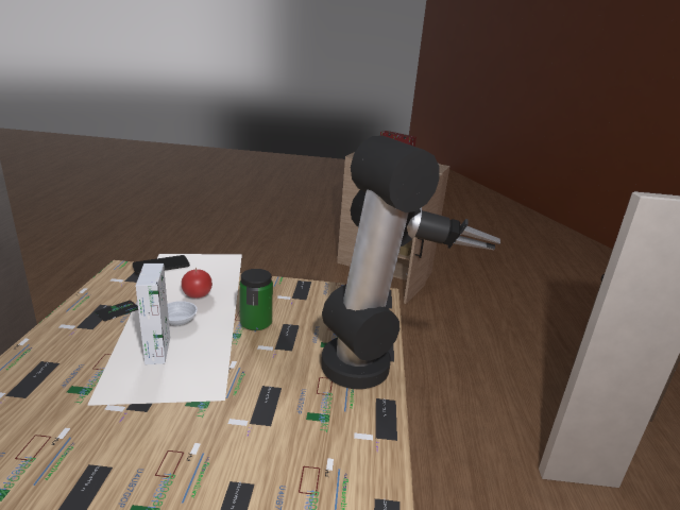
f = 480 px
**How much distance separates the camera from the box at (153, 312)? Reply in plain English.**
Roughly 92.6 cm.

**Of the bowl at (181, 312) and the phone at (167, 260), which one is farther from the camera? Reply in plain English.**
The phone is further away.

**Which one is more distant from the lens: point (650, 330) or point (286, 415)? Reply in plain English.**
Farther: point (650, 330)

**Which one's further back, point (194, 389) or the card at (117, 310)? Reply in plain English.**
the card at (117, 310)

**What's the distance from my viewpoint to point (437, 197)? Reply in plain English.**
I'd say 260.9 cm.

**How far does point (363, 356) lie from the point of view of this shot? Reply in plain English.**
The camera is 92.4 cm from point (363, 356).

**What's the distance to point (98, 311) from the camera position? Reply in plain English.**
That's 113.0 cm.

**what is distance of point (396, 384) to the camera
Reply in plain English.**
The depth is 97.6 cm.

